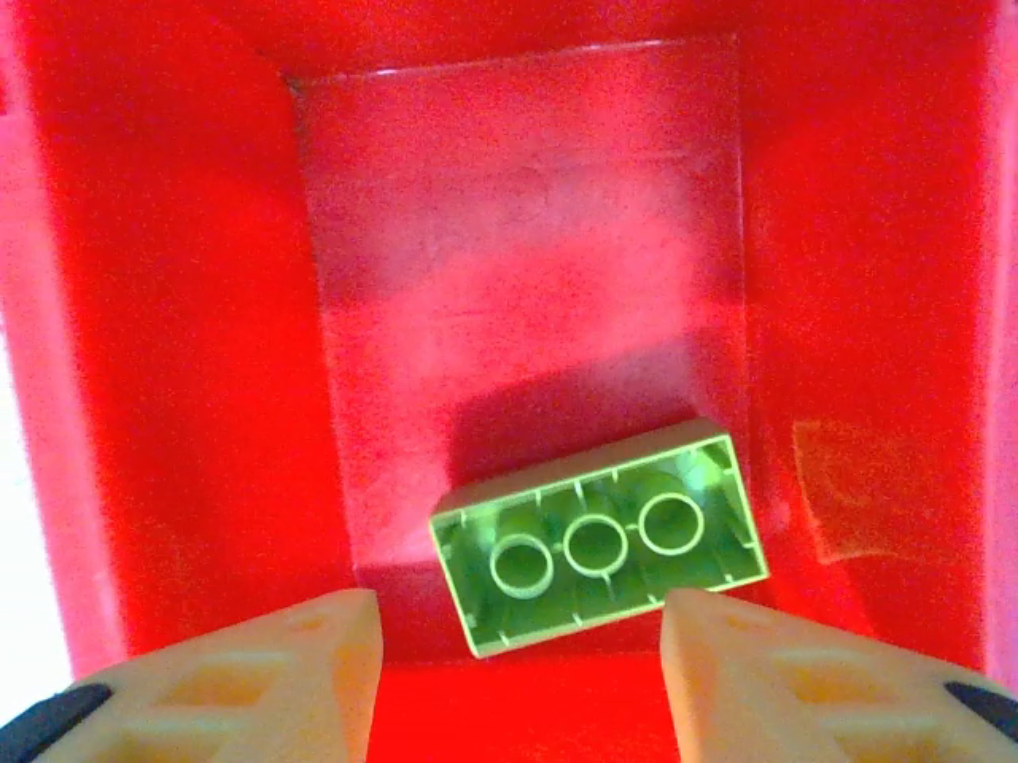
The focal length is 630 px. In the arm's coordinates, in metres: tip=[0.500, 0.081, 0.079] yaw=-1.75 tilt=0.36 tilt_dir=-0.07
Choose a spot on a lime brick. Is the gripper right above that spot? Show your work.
Lime brick: pixel (597, 549)
Spot straight below the gripper: (527, 535)
Offset right in the image ≈ 0.015 m
Offset up in the image ≈ -0.003 m
Image right, in the arm's axes = (cos(yaw), sin(yaw)) = (cos(-1.75), sin(-1.75)) = (-0.178, -0.984)
Image up, in the arm's axes = (-sin(yaw), cos(yaw)) = (0.984, -0.178)
Move = offset right × image right + offset up × image up = 0.015 × (-0.178, -0.984) + (-0.003) × (0.984, -0.178) = (-0.006, -0.014) m
New position = tip + move = (0.500, 0.081) + (-0.006, -0.014) = (0.494, 0.067) m
Length of the move = √((-0.006)² + (-0.014)²) = 0.015 m
Lined up (within 0.02 m)? 0.015 < 0.02, so yes
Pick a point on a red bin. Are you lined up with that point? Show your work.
Red bin: pixel (175, 318)
Spot straight below the gripper: (527, 535)
Offset right in the image ≈ -0.051 m
Offset up in the image ≈ 0.046 m
Image right, in the arm's axes = (cos(yaw), sin(yaw)) = (cos(-1.75), sin(-1.75)) = (-0.178, -0.984)
Image up, in the arm's axes = (-sin(yaw), cos(yaw)) = (0.984, -0.178)
Move = offset right × image right + offset up × image up = -0.051 × (-0.178, -0.984) + 0.046 × (0.984, -0.178) = (0.054, 0.042) m
New position = tip + move = (0.500, 0.081) + (0.054, 0.042) = (0.554, 0.123) m
Length of the move = √(0.054² + 0.042²) = 0.068 m
Lined up (within 0.02 m)? 0.068 ≥ 0.02, so no
